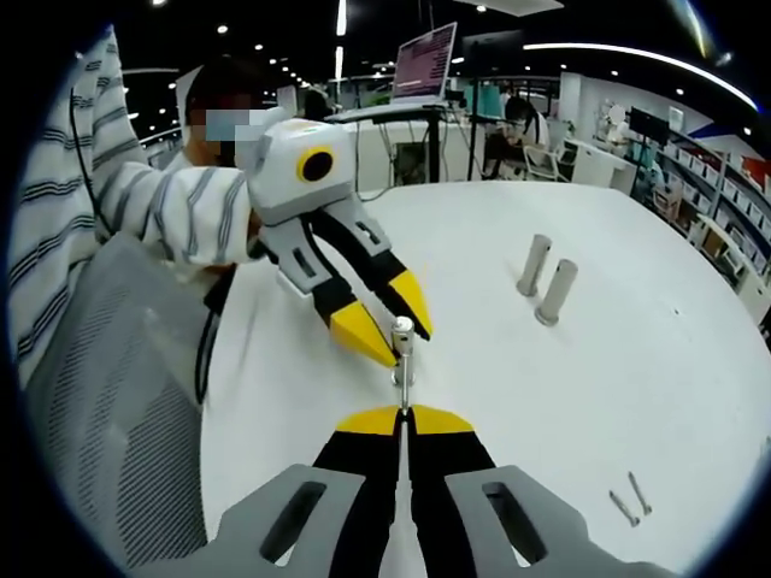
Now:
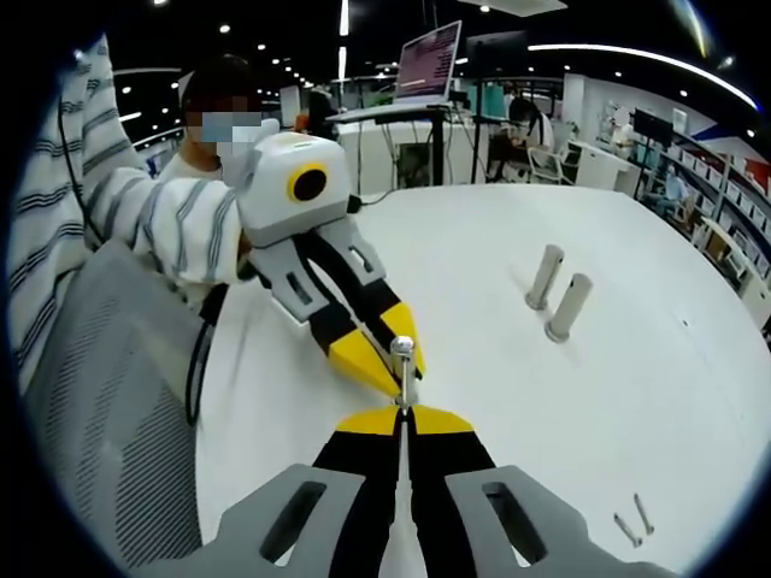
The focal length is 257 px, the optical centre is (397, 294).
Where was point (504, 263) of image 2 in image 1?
[496, 254]
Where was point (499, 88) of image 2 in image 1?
[495, 87]
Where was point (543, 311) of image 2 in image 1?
[534, 297]
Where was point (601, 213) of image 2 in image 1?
[594, 209]
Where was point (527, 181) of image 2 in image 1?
[523, 178]
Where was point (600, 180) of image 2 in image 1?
[596, 177]
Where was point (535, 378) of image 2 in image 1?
[527, 358]
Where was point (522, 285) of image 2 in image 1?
[514, 275]
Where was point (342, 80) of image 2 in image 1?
[339, 79]
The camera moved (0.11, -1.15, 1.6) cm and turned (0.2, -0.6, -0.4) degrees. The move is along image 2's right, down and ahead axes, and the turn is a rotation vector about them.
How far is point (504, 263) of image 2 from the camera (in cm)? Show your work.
Match in image 1: (496, 254)
Lens distortion: small
With the camera's turn undone = (496, 254) rotated by (-0.2, 0.6, 0.4) degrees = (499, 255)
Parallax in y = 255 - 263 = -8 px, too small to triangulate
Estimated depth ~ 29.1 cm
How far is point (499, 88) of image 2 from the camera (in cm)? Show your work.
Match in image 1: (495, 87)
Lens distortion: too large to triangulate
Estimated depth ~ 119.0 cm
